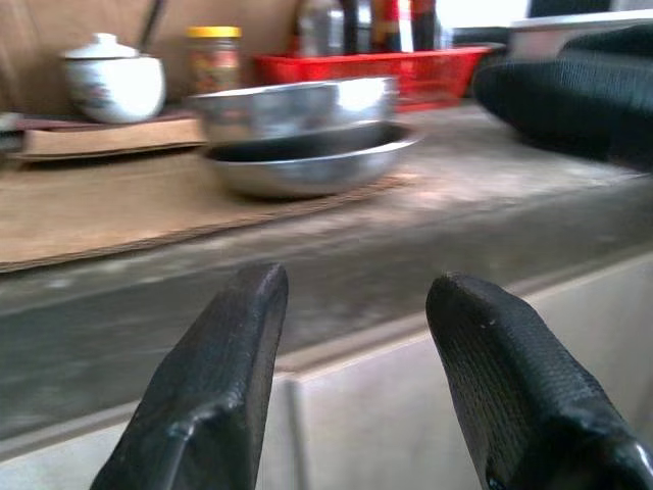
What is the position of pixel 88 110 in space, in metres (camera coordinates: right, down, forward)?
(-0.344, -0.192, 0.591)

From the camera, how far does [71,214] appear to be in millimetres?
290

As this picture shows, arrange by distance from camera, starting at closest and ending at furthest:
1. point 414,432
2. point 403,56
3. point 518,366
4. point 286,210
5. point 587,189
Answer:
1. point 518,366
2. point 286,210
3. point 587,189
4. point 414,432
5. point 403,56

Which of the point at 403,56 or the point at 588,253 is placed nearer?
the point at 588,253

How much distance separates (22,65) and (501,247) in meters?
0.710

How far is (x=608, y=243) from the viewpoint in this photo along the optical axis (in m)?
0.369

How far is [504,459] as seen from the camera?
63mm

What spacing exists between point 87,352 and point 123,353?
0.060 ft

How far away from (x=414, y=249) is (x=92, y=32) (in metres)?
0.635

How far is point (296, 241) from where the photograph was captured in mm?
256

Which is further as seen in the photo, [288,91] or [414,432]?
[414,432]

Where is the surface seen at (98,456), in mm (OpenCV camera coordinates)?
(-149, 135, 268)

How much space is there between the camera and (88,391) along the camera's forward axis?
9.50 inches

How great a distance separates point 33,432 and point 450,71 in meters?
0.654

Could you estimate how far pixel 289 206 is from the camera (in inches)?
10.72

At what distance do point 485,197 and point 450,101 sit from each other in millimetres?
417

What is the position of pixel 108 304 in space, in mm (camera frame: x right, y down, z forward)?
(-118, 31, 222)

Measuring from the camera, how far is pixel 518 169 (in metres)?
0.359

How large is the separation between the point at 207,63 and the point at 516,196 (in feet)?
1.680

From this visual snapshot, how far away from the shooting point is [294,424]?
32.0cm

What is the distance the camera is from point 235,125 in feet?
0.871

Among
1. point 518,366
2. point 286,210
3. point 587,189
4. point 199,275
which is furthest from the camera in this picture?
point 587,189

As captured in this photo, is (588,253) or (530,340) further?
(588,253)
